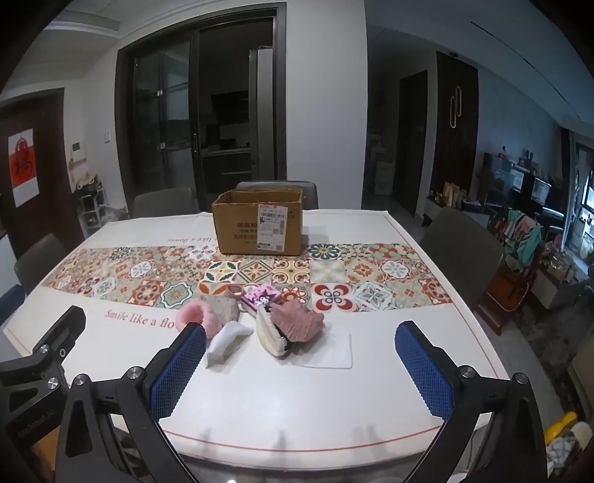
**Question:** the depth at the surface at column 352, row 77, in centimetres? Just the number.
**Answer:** 121.9

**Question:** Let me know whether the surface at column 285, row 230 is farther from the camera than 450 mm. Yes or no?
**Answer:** Yes.

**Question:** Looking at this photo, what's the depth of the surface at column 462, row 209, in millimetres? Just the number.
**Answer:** 2117

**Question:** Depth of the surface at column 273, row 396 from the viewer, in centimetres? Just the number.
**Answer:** 28.6

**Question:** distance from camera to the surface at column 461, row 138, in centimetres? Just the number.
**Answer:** 196.1

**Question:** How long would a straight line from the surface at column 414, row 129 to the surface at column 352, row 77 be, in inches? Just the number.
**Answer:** 73.3

